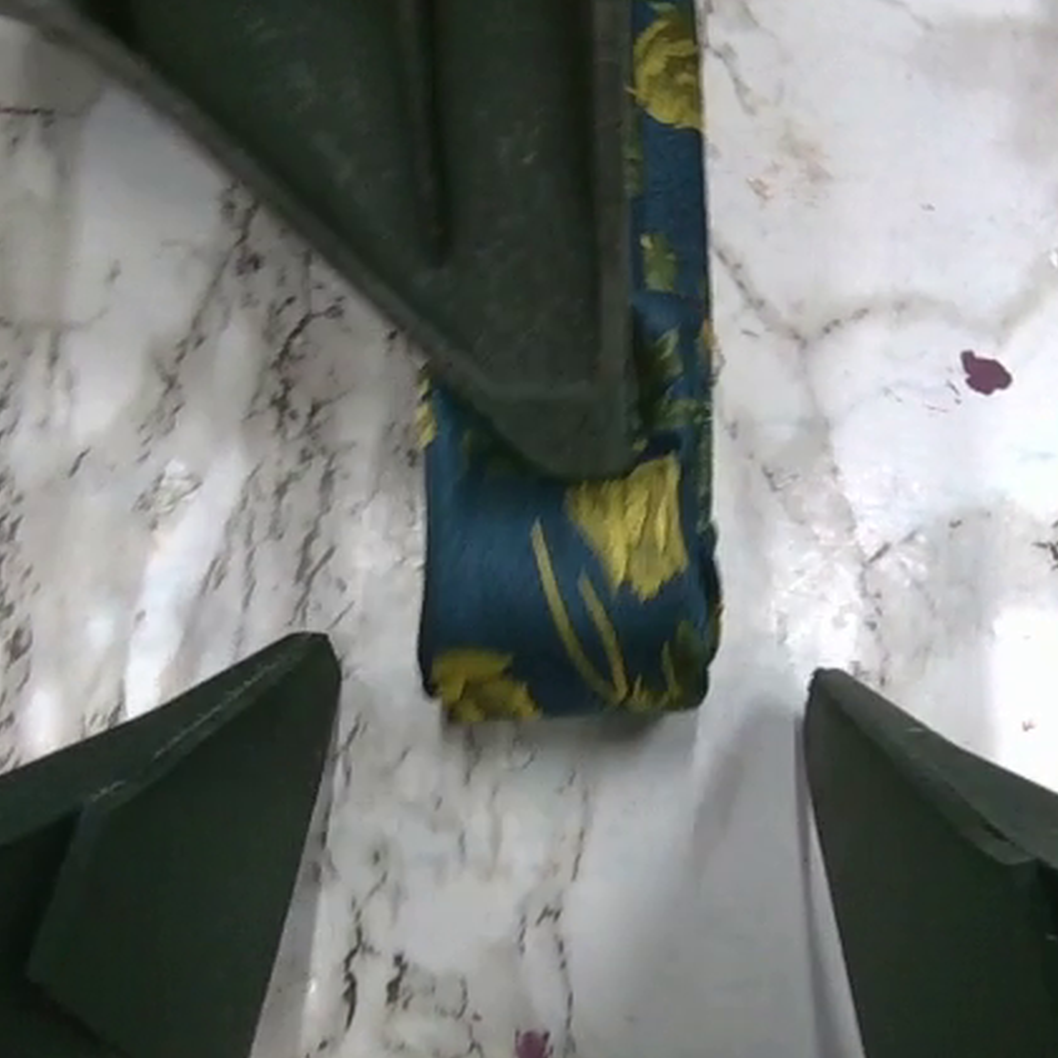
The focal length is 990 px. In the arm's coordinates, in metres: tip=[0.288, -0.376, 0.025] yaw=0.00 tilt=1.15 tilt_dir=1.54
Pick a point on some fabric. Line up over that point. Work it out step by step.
Fabric: pixel (574, 596)
Where the gripper would land: (557, 696)
Gap right in the picture ≈ 0.001 m
Gap up in the picture ≈ 0.010 m
Picture right, in the arm's axes = (cos(yaw), sin(yaw)) = (cos(0.00), sin(0.00)) = (1.000, 0.000)
Picture up, in the arm's axes = (-sin(yaw), cos(yaw)) = (0.000, 1.000)
Move = gap right * picture right + gap up * picture up = 0.001 * (1.000, 0.000) + 0.010 * (0.000, 1.000) = (0.001, 0.010) m
Target = tip + move = (0.288, -0.376) + (0.001, 0.010) = (0.289, -0.366) m
Length of the move = sqrt(0.001^2 + 0.010^2) = 0.010 m
Lined up to begin with (within 0.02 m)? 0.010 < 0.02, so yes
